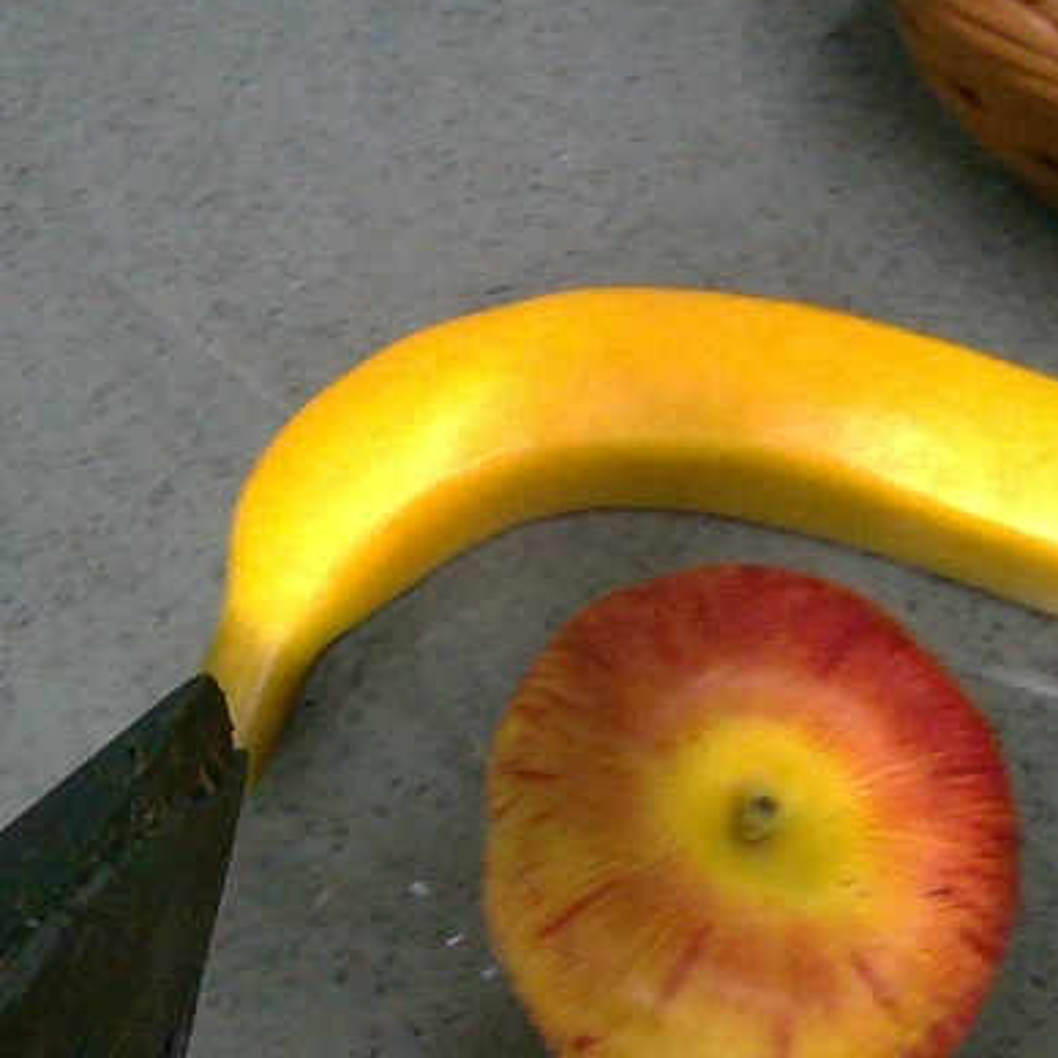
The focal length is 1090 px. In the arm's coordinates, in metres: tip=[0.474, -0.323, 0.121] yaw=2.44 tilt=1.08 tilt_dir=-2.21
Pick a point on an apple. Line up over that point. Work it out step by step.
Apple: pixel (751, 857)
Spot straight below the gripper: (666, 778)
Gap right in the picture: about 0.009 m
Gap up in the picture: about -0.008 m
Picture right, in the arm's axes = (cos(yaw), sin(yaw)) = (cos(2.44), sin(2.44)) = (-0.764, 0.645)
Picture up, in the arm's axes = (-sin(yaw), cos(yaw)) = (-0.645, -0.764)
Move = gap right * picture right + gap up * picture up = 0.009 * (-0.764, 0.645) + (-0.008) * (-0.645, -0.764) = (-0.002, 0.012) m
New position = tip + move = (0.474, -0.323) + (-0.002, 0.012) = (0.472, -0.311) m
Distance to move = sqrt((-0.002)^2 + 0.012^2) = 0.012 m
Lined up before the move (within 0.02 m)? 0.012 < 0.02, so yes
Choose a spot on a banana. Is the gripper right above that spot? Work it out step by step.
Banana: pixel (835, 426)
Spot straight below the gripper: (666, 778)
Gap right in the picture: about 0.030 m
Gap up in the picture: about 0.065 m
Picture right, in the arm's axes = (cos(yaw), sin(yaw)) = (cos(2.44), sin(2.44)) = (-0.764, 0.645)
Picture up, in the arm's axes = (-sin(yaw), cos(yaw)) = (-0.645, -0.764)
Move = gap right * picture right + gap up * picture up = 0.030 * (-0.764, 0.645) + 0.065 * (-0.645, -0.764) = (-0.065, -0.030) m
New position = tip + move = (0.474, -0.323) + (-0.065, -0.030) = (0.409, -0.353) m
Distance to move = sqrt((-0.065)^2 + (-0.030)^2) = 0.072 m
Lined up (within 0.02 m)? 0.072 >= 0.02, so no
